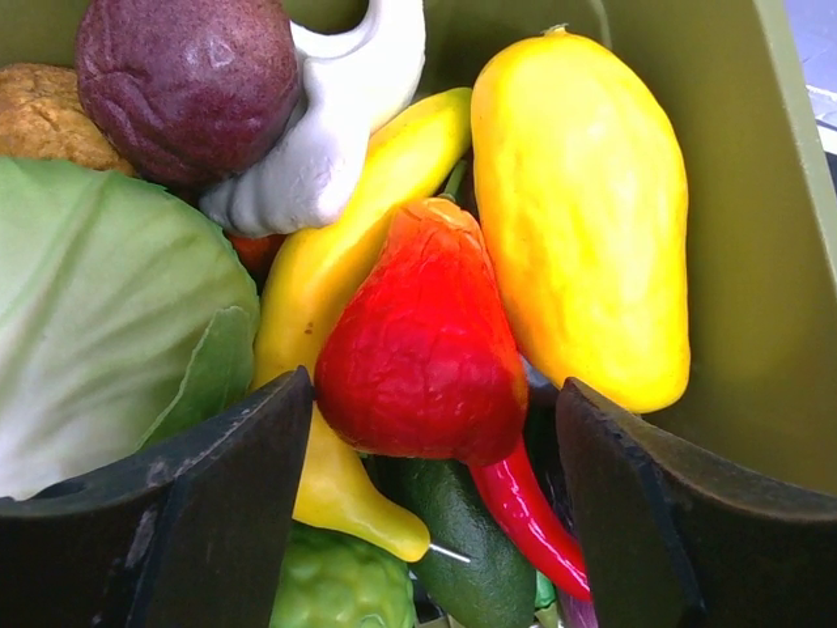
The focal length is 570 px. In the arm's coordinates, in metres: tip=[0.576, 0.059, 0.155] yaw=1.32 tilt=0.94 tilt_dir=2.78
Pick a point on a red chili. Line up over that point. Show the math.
Red chili: pixel (512, 496)
Where the gripper would land: (431, 390)
Gap right in the image ~ 0.032 m
Gap up in the image ~ -0.037 m
Image right, in the arm's axes = (cos(yaw), sin(yaw)) = (cos(1.32), sin(1.32)) = (0.248, 0.969)
Image up, in the arm's axes = (-sin(yaw), cos(yaw)) = (-0.969, 0.248)
Move = gap right * image right + gap up * image up = 0.032 * (0.248, 0.969) + (-0.037) * (-0.969, 0.248) = (0.044, 0.022) m
Goal = tip + move = (0.576, 0.059) + (0.044, 0.022) = (0.620, 0.081) m
Length of the move = sqrt(0.044**2 + 0.022**2) = 0.049 m
Lined up before the move (within 0.02 m)? 0.049 >= 0.02, so no
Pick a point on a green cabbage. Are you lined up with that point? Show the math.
Green cabbage: pixel (76, 306)
Where the gripper would land: (431, 390)
Gap right in the image ~ -0.075 m
Gap up in the image ~ 0.019 m
Image right, in the arm's axes = (cos(yaw), sin(yaw)) = (cos(1.32), sin(1.32)) = (0.248, 0.969)
Image up, in the arm's axes = (-sin(yaw), cos(yaw)) = (-0.969, 0.248)
Move = gap right * image right + gap up * image up = -0.075 * (0.248, 0.969) + 0.019 * (-0.969, 0.248) = (-0.037, -0.068) m
Goal = tip + move = (0.576, 0.059) + (-0.037, -0.068) = (0.539, -0.009) m
Length of the move = sqrt((-0.037)**2 + (-0.068)**2) = 0.077 m
Lined up (within 0.02 m)? 0.077 >= 0.02, so no
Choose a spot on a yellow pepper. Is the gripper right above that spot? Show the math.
Yellow pepper: pixel (327, 255)
Where the gripper would land: (431, 390)
Gap right in the image ~ -0.029 m
Gap up in the image ~ 0.039 m
Image right, in the arm's axes = (cos(yaw), sin(yaw)) = (cos(1.32), sin(1.32)) = (0.248, 0.969)
Image up, in the arm's axes = (-sin(yaw), cos(yaw)) = (-0.969, 0.248)
Move = gap right * image right + gap up * image up = -0.029 * (0.248, 0.969) + 0.039 * (-0.969, 0.248) = (-0.045, -0.018) m
Goal = tip + move = (0.576, 0.059) + (-0.045, -0.018) = (0.531, 0.041) m
Length of the move = sqrt((-0.045)**2 + (-0.018)**2) = 0.048 m
Lined up (within 0.02 m)? 0.048 >= 0.02, so no
